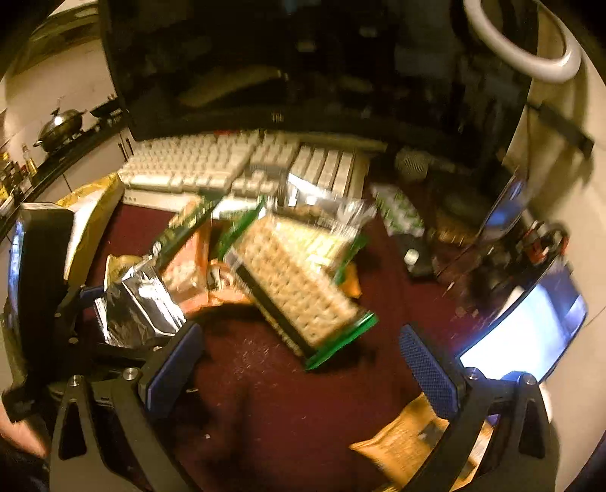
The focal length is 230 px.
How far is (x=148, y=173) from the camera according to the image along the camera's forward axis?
12.24 inches

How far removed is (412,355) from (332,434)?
0.265 feet

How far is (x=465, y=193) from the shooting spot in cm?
23.9

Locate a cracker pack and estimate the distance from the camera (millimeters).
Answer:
(299, 288), 139 millimeters

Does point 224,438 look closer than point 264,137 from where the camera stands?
Yes

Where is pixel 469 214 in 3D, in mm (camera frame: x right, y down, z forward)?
(197, -47, 220)

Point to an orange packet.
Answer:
(409,443)

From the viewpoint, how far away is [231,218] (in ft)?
0.73

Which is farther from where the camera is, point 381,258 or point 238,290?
point 381,258

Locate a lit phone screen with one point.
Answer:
[530,333]

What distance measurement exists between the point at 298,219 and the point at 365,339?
0.11 meters

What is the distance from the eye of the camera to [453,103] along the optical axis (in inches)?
8.48

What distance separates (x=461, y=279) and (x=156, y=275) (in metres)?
0.27

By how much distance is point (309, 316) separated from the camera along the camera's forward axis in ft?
0.45

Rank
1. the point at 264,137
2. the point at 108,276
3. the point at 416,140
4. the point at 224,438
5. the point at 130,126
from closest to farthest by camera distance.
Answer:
the point at 224,438, the point at 108,276, the point at 416,140, the point at 264,137, the point at 130,126

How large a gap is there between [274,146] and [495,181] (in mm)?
301

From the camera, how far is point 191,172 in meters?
0.29

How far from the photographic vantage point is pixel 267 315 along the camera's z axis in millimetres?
149

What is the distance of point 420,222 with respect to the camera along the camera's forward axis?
0.25m

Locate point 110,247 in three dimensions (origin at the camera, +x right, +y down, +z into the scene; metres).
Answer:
(-0.261, -0.010, 0.238)
